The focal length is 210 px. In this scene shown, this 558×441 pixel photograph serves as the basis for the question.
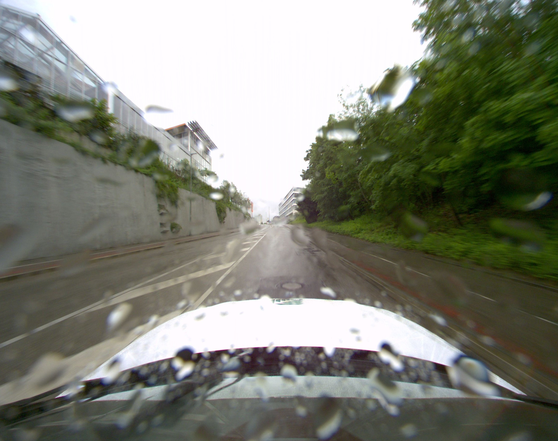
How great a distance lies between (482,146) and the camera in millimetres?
5432

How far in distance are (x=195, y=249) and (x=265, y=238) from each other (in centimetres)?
750

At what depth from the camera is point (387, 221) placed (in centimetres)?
1480

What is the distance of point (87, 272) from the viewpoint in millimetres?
6670

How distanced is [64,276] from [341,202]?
21.8 m

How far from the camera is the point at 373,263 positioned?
21.2 feet

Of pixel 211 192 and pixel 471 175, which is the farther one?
pixel 211 192

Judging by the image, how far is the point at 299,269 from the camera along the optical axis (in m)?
6.58

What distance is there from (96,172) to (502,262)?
16793 millimetres

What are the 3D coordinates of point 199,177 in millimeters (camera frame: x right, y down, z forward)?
(-10808, -5332, 26906)

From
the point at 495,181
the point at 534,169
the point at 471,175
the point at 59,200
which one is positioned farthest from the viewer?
the point at 59,200

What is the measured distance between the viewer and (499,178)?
516 centimetres

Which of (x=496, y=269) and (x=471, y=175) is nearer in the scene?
(x=496, y=269)

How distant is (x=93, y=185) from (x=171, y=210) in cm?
704

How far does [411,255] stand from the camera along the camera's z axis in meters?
7.43

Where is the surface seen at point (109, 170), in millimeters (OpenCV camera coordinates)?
(-10054, -2826, 12128)

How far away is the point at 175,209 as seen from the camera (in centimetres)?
1859

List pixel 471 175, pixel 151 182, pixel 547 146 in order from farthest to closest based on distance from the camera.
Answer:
1. pixel 151 182
2. pixel 471 175
3. pixel 547 146

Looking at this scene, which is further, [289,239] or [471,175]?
[289,239]

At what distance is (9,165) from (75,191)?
235cm

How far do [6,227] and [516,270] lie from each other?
15.3 metres

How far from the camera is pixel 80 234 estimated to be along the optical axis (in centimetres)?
997

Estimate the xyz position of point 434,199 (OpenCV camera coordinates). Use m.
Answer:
(10.92, -1.44, 14.99)
